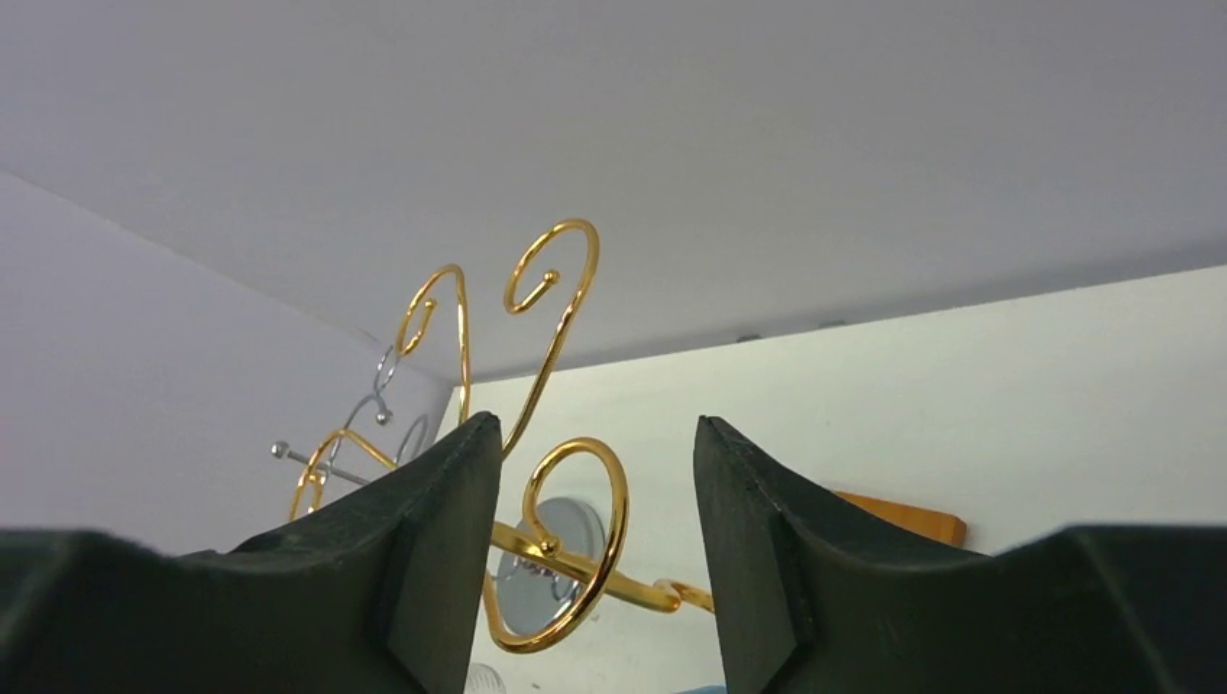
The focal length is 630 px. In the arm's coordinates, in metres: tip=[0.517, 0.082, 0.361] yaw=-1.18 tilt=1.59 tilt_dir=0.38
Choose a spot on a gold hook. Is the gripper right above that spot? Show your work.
Gold hook: pixel (573, 224)
Going straight down, the gripper lands at: (1034, 683)
Offset right in the image ≈ -0.150 m
Offset up in the image ≈ 0.324 m
Image right, in the arm's axes = (cos(yaw), sin(yaw)) = (cos(-1.18), sin(-1.18)) = (0.381, -0.925)
Image up, in the arm's axes = (-sin(yaw), cos(yaw)) = (0.925, 0.381)
Move = offset right * image right + offset up * image up = -0.150 * (0.381, -0.925) + 0.324 * (0.925, 0.381) = (0.243, 0.262) m
Goal = tip + move = (0.517, 0.082) + (0.243, 0.262) = (0.760, 0.344) m
Distance to move = sqrt(0.243^2 + 0.262^2) = 0.357 m
Lined up (within 0.02 m)? 0.357 >= 0.02, so no
